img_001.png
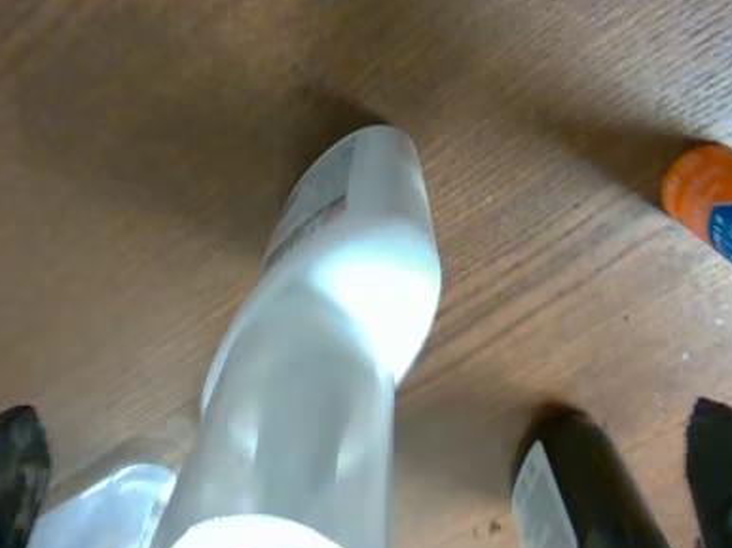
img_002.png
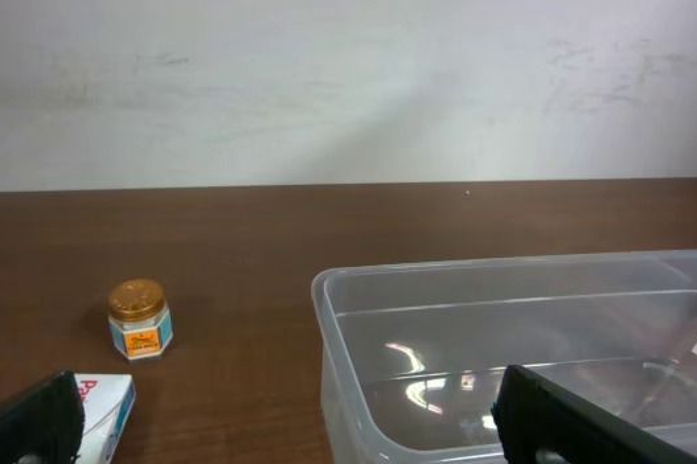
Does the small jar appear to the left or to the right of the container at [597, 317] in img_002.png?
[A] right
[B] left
B

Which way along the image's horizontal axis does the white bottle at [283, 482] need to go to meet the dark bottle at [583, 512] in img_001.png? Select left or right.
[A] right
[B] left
A

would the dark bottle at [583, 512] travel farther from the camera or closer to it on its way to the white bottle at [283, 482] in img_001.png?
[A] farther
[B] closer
B

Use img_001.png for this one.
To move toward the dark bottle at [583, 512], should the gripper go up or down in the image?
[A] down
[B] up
A

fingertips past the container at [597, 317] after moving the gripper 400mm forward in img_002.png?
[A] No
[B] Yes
B

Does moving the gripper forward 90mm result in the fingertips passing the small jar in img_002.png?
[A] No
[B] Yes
A

